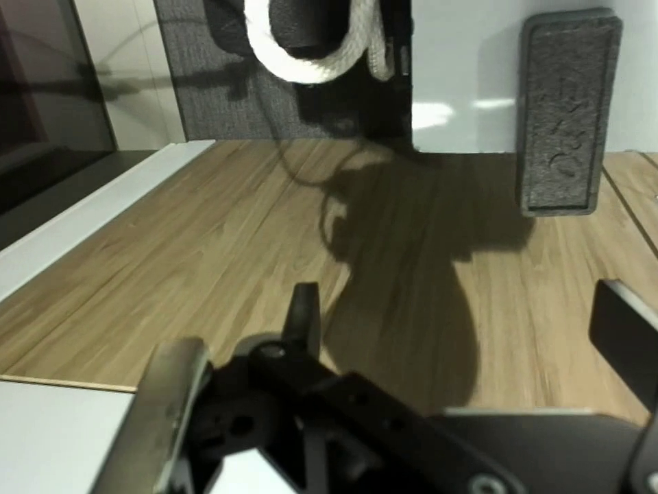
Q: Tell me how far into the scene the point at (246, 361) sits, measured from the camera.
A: I'd say 4.5 in.
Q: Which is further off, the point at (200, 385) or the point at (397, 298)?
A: The point at (397, 298) is more distant.
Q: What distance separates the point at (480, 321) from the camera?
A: 23.5 in from the camera.
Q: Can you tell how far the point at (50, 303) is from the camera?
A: Roughly 30.4 in from the viewpoint.
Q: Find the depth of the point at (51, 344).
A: That's 26.8 in.
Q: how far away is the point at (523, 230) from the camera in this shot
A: I'd estimate 30.5 in.
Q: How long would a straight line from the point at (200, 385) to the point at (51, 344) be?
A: roughly 26.5 in
